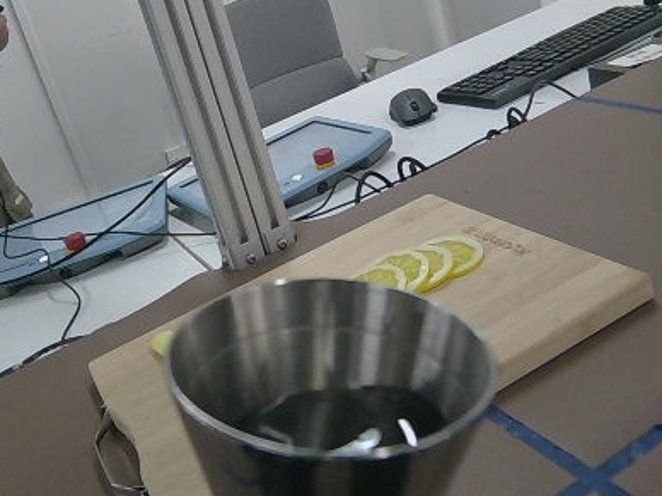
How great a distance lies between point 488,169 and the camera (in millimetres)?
770

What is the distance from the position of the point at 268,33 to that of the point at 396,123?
1081mm

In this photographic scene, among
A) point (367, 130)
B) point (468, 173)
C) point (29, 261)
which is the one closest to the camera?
point (468, 173)

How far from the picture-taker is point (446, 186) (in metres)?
0.763

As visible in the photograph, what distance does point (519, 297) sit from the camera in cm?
53.7

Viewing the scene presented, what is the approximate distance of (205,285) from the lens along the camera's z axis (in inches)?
27.26

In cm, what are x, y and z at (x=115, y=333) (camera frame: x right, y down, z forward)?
(-18.5, 7.3, 67.3)

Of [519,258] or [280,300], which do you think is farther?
[519,258]

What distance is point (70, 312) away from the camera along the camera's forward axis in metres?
0.972

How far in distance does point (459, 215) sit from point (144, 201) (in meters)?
0.629

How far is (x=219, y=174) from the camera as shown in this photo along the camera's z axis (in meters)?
0.673

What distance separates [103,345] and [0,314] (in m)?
0.438

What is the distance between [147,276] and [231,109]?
408 millimetres

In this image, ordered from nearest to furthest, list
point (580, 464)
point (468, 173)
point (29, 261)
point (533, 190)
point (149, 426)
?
point (580, 464), point (149, 426), point (533, 190), point (468, 173), point (29, 261)

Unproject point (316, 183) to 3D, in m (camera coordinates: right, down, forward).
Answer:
(-0.020, -0.087, 1.067)

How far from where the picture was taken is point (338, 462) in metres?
0.178

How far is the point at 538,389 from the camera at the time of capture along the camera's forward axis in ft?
1.572

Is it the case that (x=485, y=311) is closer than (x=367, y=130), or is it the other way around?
(x=485, y=311)

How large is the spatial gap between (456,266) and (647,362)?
0.149m

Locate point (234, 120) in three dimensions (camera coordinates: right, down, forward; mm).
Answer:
(-81, -108, 663)

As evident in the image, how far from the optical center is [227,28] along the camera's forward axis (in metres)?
0.641

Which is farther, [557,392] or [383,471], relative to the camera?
[557,392]

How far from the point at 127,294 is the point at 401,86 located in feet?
2.325
